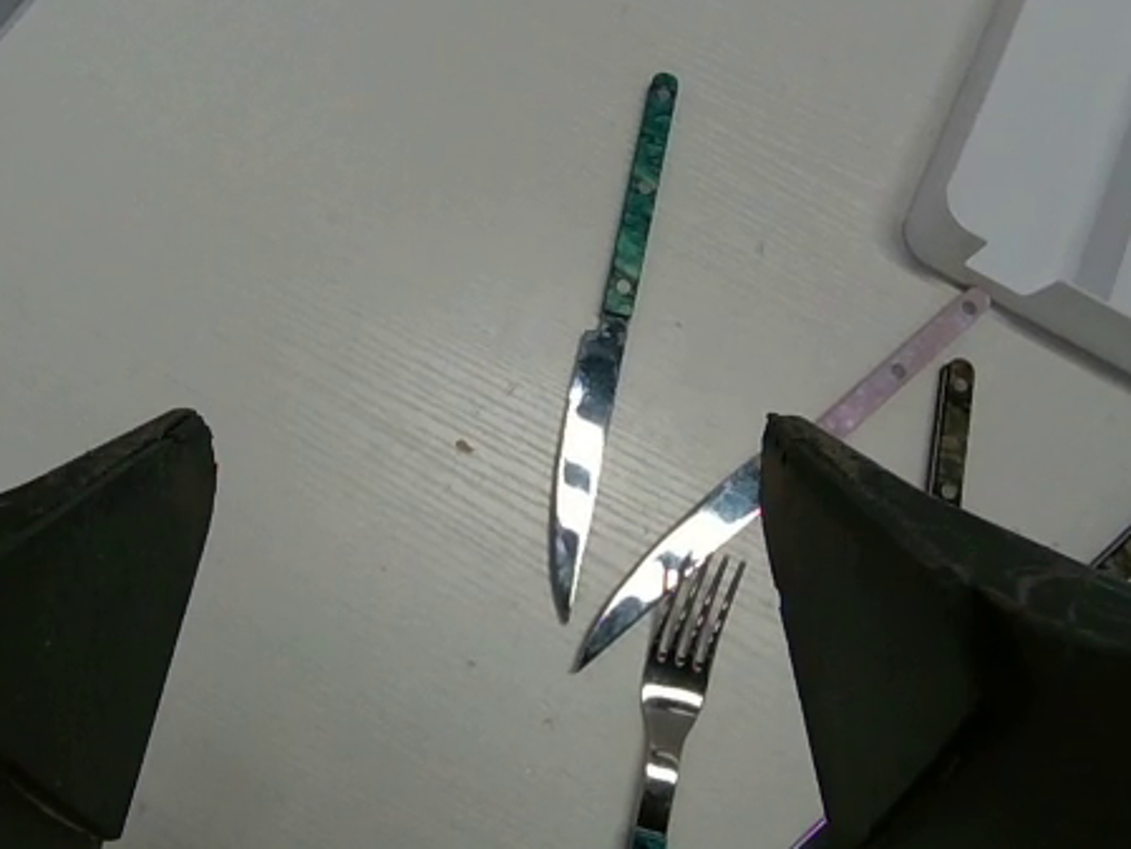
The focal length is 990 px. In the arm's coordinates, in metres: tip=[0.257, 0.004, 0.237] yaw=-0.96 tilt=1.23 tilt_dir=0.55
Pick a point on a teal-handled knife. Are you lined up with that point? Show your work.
Teal-handled knife: at (595, 379)
Going straight down, the gripper lands at: (405, 577)
Error right in the image ~ 0.070 m
Error up in the image ~ 0.078 m
Image right, in the arm's axes = (cos(yaw), sin(yaw)) = (cos(-0.96), sin(-0.96)) = (0.574, -0.819)
Image up, in the arm's axes = (-sin(yaw), cos(yaw)) = (0.819, 0.574)
Move = error right * image right + error up * image up = 0.070 * (0.574, -0.819) + 0.078 * (0.819, 0.574) = (0.104, -0.013) m
Target = tip + move = (0.257, 0.004) + (0.104, -0.013) = (0.361, -0.009) m
Length of the move = sqrt(0.104**2 + (-0.013)**2) = 0.105 m
Lined up (within 0.02 m)? 0.105 >= 0.02, so no
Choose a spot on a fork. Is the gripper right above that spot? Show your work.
Fork: at (691, 623)
Going straight down, the gripper lands at: (405, 577)
Error right in the image ~ 0.107 m
Error up in the image ~ -0.015 m
Image right, in the arm's axes = (cos(yaw), sin(yaw)) = (cos(-0.96), sin(-0.96)) = (0.574, -0.819)
Image up, in the arm's axes = (-sin(yaw), cos(yaw)) = (0.819, 0.574)
Move = error right * image right + error up * image up = 0.107 * (0.574, -0.819) + (-0.015) * (0.819, 0.574) = (0.049, -0.096) m
Target = tip + move = (0.257, 0.004) + (0.049, -0.096) = (0.306, -0.092) m
Length of the move = sqrt(0.049**2 + (-0.096)**2) = 0.108 m
Lined up (within 0.02 m)? 0.108 >= 0.02, so no
